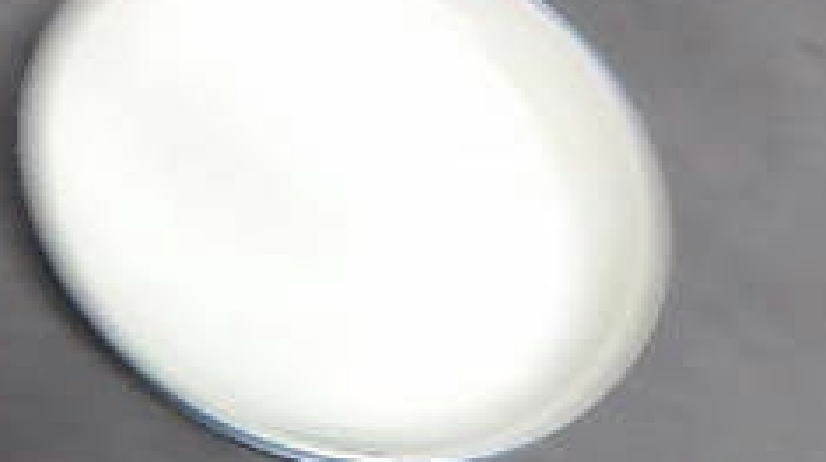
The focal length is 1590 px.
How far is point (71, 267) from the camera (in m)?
0.475
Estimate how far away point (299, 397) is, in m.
0.488
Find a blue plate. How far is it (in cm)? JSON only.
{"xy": [341, 449], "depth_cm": 48.0}
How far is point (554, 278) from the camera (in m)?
0.524
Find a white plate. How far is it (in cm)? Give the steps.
Pixel: (341, 190)
Endpoints: (22, 190), (663, 190)
Size in the image = 663 − 22 = 641 px
True size ≈ 20.8 cm
Distance from the camera = focal length × true size / size in the image = 1590 × 20.8 / 641 = 51.6 cm
